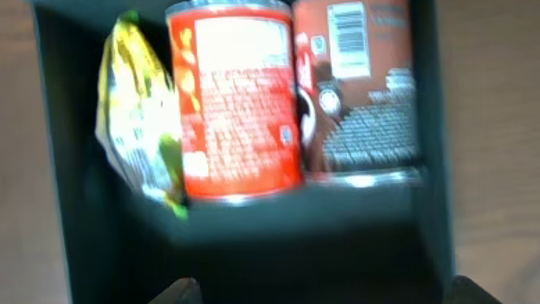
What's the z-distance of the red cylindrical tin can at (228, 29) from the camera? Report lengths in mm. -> Roughly 228 mm.
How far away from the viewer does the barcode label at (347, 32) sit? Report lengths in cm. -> About 23.3 cm from the camera.
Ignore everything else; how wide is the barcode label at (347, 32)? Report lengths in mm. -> About 19 mm.
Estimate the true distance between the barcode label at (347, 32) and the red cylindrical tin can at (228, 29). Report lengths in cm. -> About 6.1 cm.
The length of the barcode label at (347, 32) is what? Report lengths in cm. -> I'd guess 3.8 cm.
